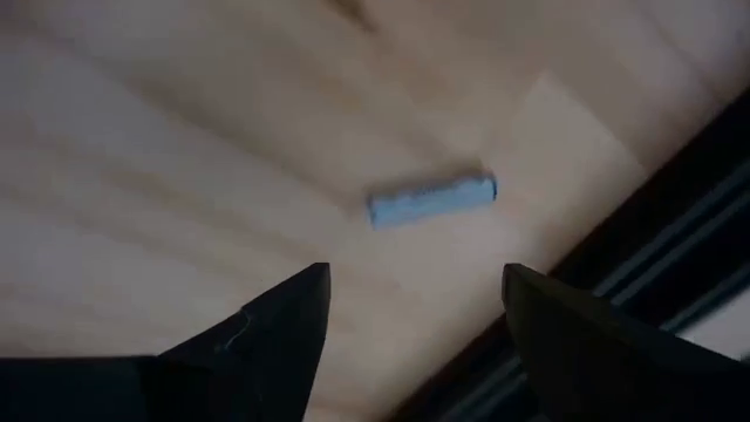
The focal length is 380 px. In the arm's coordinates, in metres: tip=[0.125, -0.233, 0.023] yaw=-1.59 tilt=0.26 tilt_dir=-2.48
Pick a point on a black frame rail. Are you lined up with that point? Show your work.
Black frame rail: pixel (656, 292)
Spot straight below the gripper: (393, 218)
Error right in the image ≈ 0.114 m
Error up in the image ≈ -0.041 m
Image right, in the arm's axes = (cos(yaw), sin(yaw)) = (cos(-1.59), sin(-1.59)) = (-0.019, -1.000)
Image up, in the arm's axes = (-sin(yaw), cos(yaw)) = (1.000, -0.019)
Move = error right × image right + error up × image up = 0.114 × (-0.019, -1.000) + (-0.041) × (1.000, -0.019) = (-0.043, -0.113) m
Goal = tip + move = (0.125, -0.233) + (-0.043, -0.113) = (0.082, -0.346) m
Length of the move = √((-0.043)² + (-0.113)²) = 0.121 m
Lined up (within 0.02 m)? 0.121 ≥ 0.02, so no
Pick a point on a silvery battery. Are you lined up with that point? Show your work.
Silvery battery: pixel (433, 201)
Spot straight below the gripper: (393, 218)
Error right in the image ≈ 0.014 m
Error up in the image ≈ 0.006 m
Image right, in the arm's axes = (cos(yaw), sin(yaw)) = (cos(-1.59), sin(-1.59)) = (-0.019, -1.000)
Image up, in the arm's axes = (-sin(yaw), cos(yaw)) = (1.000, -0.019)
Move = error right × image right + error up × image up = 0.014 × (-0.019, -1.000) + 0.006 × (1.000, -0.019) = (0.006, -0.014) m
Goal = tip + move = (0.125, -0.233) + (0.006, -0.014) = (0.131, -0.247) m
Length of the move = √(0.006² + (-0.014)²) = 0.015 m
Lined up (within 0.02 m)? 0.015 < 0.02, so yes
